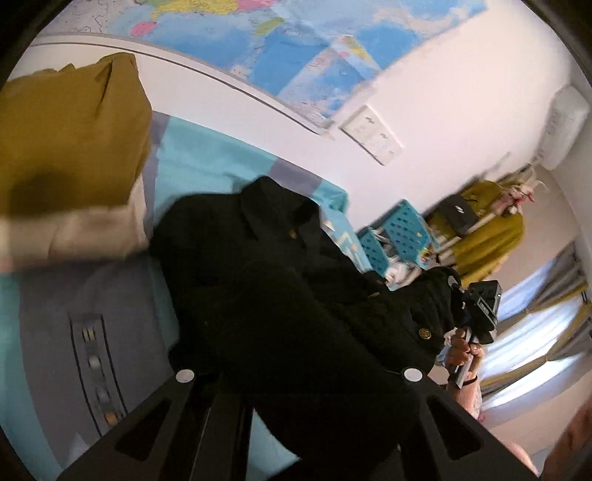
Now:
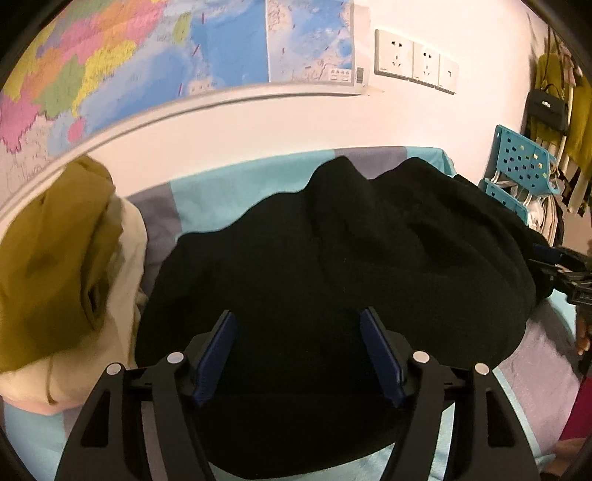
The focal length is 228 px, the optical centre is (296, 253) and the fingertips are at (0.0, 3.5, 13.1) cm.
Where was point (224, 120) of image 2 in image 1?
[233, 102]
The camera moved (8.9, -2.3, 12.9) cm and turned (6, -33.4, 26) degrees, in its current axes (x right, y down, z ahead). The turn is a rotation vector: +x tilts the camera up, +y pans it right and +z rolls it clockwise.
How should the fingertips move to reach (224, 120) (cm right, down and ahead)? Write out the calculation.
Match in image 1: (233, 102)
Lens distortion: too large to triangulate
Depth ≈ 25.4 cm
Right of the camera ≈ -9.5 cm
Down from the camera ≈ -17.7 cm
From the fingertips = (right, down, depth) - fingertips = (-9.5, -17.7, 25.4) - (0.0, 3.5, 13.1) = (-9.5, -21.2, 12.3) cm
Between the fingers? no
